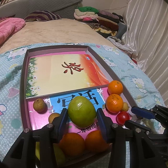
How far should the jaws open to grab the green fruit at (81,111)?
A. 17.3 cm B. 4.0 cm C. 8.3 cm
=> B.
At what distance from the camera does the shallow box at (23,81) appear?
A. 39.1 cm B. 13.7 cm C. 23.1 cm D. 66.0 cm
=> B.
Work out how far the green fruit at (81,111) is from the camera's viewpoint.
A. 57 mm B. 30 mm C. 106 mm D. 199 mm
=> C.
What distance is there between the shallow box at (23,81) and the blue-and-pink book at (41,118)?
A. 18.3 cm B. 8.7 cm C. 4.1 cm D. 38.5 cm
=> B.
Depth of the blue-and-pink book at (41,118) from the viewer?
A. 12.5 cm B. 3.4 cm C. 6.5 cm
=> A.
